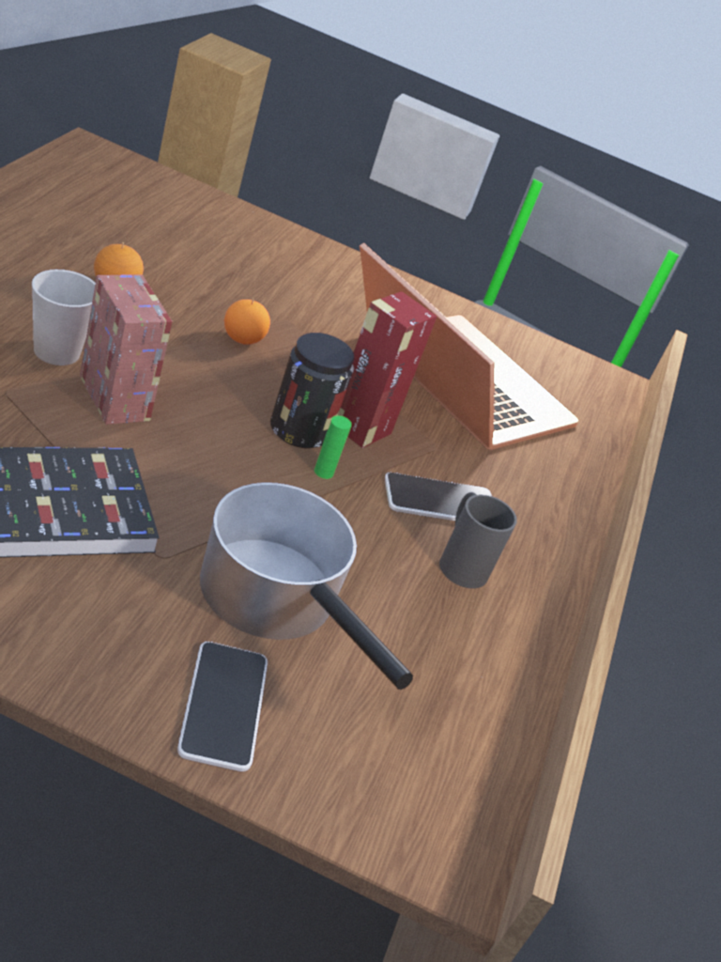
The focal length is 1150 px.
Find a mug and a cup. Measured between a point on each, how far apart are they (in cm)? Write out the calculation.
Mug: at (477, 540), depth ~ 145.4 cm
Cup: at (59, 320), depth ~ 155.5 cm
Offset across the image ~ 62.6 cm
Depth offset = 155.5 - 145.4 = 10.1 cm
Distance = sqrt(offset across the image**2 + depth offset**2) = sqrt(62.6**2 + 10.1**2) = 63.4 cm
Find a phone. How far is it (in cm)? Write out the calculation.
Position in the image: (223, 706)
Edges: (189, 698), (258, 713)
Apparent size = sqrt((258 - 189)**2 + (713 - 698)**2) = 71 px
Physical size ~ 7.5 cm
Distance = focal length * physical size / apparent size = 1150 * 7.5 / 71 = 121.5 cm
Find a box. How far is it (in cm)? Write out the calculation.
Position in the image: (124, 348)
Edges: (113, 423), (138, 274)
Apparent size = sqrt((138 - 113)**2 + (423 - 274)**2) = 151 px
Physical size ~ 20.1 cm
Distance = focal length * physical size / apparent size = 1150 * 20.1 / 151 = 153.1 cm
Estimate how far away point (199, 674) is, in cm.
125.2
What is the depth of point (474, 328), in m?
2.017
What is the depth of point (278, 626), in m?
1.320
